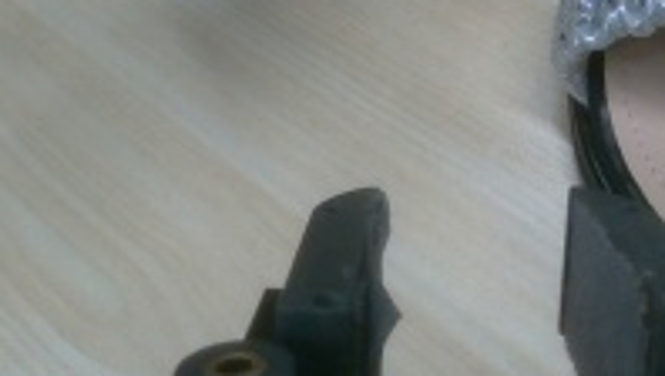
Query: What's the length of the vector from pixel x=115, y=85 to pixel x=455, y=88? Report lengths in inches.
Result: 3.8 inches
Query: Using depth, how far is pixel x=95, y=256 from pixel x=636, y=139? Report lengths in inches.
Result: 5.3 inches
Query: the depth at pixel x=636, y=139? Report lengths in inches.
Result: 5.8 inches
